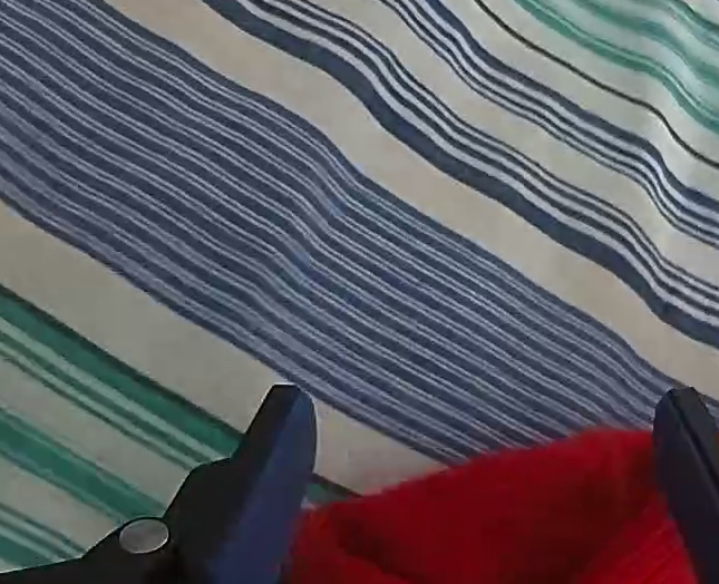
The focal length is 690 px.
Q1. How far away does pixel column 534, row 315 sit from the point where this was shot (cm)?
A1. 14.7 centimetres

Q2. closer one? pixel column 474, row 239 / pixel column 12, row 505
A2. pixel column 12, row 505

Q3. How much distance separates the camera from pixel column 185, row 278 (cm)?
A3. 12.4 centimetres

Q4. Give the 3D distance separating pixel column 12, row 505 and pixel column 707, row 302. Answer in cm.
A4. 16.7 centimetres

Q5. How much distance separates the camera from pixel column 473, row 564 (cm)?
A5. 12.3 centimetres

Q6. Please tell me the depth of pixel column 707, row 302 as seen from the camera. Answer in cm.
A6. 16.7 centimetres

Q7. Estimate the distance from the camera to pixel column 504, row 171. Answer in cm.
A7. 15.6 centimetres

